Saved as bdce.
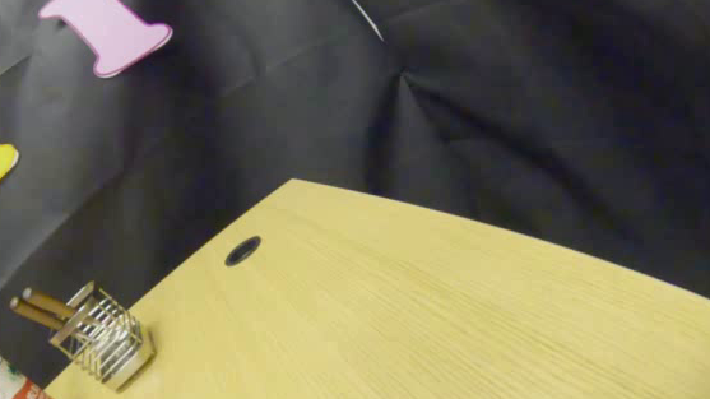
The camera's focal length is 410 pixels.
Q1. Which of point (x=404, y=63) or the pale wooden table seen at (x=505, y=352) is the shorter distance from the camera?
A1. The pale wooden table seen at (x=505, y=352)

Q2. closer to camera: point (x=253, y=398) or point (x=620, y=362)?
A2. Point (x=620, y=362)

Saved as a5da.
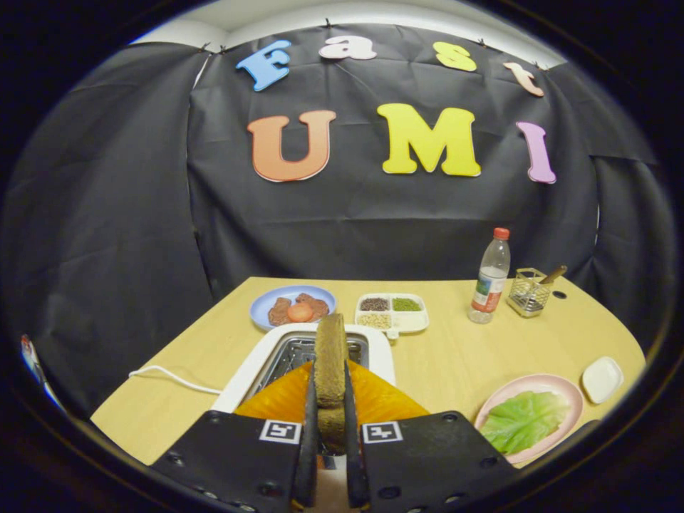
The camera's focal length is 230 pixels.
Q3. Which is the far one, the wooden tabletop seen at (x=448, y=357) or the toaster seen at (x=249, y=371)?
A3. The wooden tabletop

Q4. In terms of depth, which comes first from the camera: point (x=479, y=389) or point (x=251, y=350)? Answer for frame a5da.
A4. Point (x=479, y=389)

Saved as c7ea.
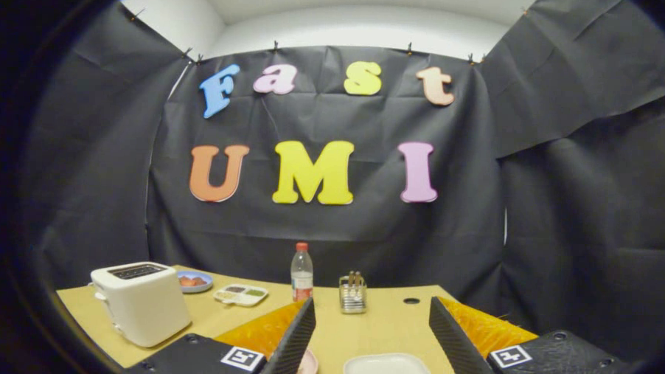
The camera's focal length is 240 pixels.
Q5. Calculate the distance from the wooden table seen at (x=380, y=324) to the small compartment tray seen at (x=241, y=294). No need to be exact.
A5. 461 mm

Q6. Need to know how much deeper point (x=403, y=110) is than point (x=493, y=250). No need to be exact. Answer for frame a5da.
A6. 243 mm

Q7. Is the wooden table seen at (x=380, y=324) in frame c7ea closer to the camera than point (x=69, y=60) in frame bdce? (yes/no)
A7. Yes

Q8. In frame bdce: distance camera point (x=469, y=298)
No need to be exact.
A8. 251 mm

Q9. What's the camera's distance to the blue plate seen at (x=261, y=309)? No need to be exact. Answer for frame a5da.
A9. 523 mm

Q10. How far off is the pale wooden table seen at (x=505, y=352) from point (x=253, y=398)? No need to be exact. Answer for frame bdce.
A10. 180 mm

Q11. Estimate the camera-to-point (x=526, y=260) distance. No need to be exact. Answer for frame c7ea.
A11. 686 mm

